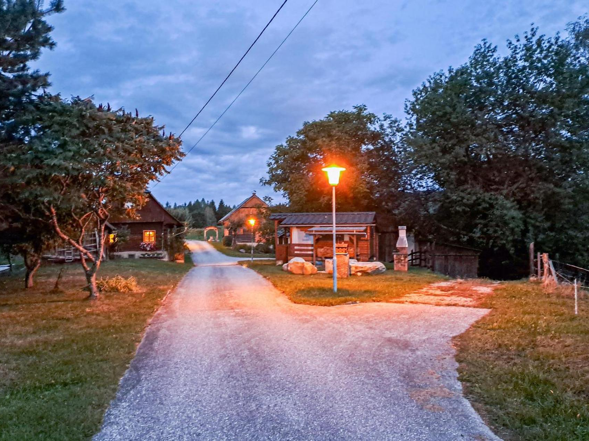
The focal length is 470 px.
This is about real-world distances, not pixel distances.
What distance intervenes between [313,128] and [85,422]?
2990cm

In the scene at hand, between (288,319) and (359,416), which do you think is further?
(288,319)

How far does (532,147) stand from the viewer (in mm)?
23045

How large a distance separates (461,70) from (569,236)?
1025 centimetres

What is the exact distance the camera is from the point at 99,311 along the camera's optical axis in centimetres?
1112

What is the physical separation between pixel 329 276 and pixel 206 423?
543 inches

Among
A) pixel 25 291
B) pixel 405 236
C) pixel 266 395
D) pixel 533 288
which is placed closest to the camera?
pixel 266 395

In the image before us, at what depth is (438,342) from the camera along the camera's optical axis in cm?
731

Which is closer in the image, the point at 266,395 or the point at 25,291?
the point at 266,395

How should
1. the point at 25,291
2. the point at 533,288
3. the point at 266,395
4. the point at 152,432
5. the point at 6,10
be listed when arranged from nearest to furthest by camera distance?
the point at 152,432 < the point at 266,395 < the point at 6,10 < the point at 533,288 < the point at 25,291

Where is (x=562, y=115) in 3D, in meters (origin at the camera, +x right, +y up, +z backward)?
(12.77, 4.98, -22.00)

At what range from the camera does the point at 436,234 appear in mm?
26840

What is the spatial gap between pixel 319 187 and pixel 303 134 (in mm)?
4170

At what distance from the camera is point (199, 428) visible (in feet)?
14.3

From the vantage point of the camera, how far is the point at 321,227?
2448cm

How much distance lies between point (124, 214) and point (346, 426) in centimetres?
1196

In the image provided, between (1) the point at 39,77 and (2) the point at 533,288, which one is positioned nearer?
(1) the point at 39,77

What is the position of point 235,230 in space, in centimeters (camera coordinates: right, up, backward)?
(-700, -113, -5553)

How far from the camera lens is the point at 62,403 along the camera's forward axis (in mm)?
5003

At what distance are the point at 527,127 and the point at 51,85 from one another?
70.2ft

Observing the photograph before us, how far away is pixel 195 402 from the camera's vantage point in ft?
16.6

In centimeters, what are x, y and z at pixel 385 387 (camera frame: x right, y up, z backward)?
(104, -192, -534)

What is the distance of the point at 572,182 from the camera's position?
21.5 metres
